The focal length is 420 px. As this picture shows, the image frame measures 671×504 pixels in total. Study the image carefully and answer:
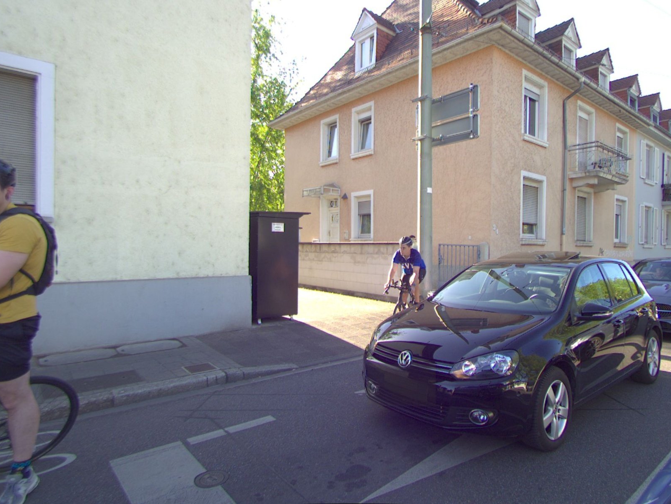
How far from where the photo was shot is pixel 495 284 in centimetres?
534

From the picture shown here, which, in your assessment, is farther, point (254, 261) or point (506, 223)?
point (506, 223)

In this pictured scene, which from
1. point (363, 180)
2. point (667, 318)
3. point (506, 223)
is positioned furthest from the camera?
point (363, 180)

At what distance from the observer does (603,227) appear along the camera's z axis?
671 inches

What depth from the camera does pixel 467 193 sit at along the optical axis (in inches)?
495

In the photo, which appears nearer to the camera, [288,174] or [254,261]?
[254,261]

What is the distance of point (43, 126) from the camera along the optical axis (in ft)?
18.0

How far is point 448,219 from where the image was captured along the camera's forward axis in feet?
43.2

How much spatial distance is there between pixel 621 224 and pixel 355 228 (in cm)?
1298

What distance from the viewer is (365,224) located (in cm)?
1702

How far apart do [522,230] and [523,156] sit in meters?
2.27

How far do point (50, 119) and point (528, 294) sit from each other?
646 centimetres

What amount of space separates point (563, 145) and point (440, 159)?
198 inches

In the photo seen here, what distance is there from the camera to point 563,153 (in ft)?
48.1

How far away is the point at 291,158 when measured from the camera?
20.6 meters

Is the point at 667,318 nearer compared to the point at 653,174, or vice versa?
the point at 667,318

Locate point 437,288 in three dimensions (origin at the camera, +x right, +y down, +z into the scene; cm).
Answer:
(118, 41, 475)

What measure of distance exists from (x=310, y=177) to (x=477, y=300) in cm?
1488

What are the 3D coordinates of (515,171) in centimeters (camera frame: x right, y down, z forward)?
(560, -241, 1270)

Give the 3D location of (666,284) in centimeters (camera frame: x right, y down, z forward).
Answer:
(606, 57, 739)

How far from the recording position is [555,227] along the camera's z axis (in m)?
14.4

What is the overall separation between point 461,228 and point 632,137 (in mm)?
12706

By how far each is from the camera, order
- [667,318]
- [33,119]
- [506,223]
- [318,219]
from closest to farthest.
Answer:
[33,119] < [667,318] < [506,223] < [318,219]
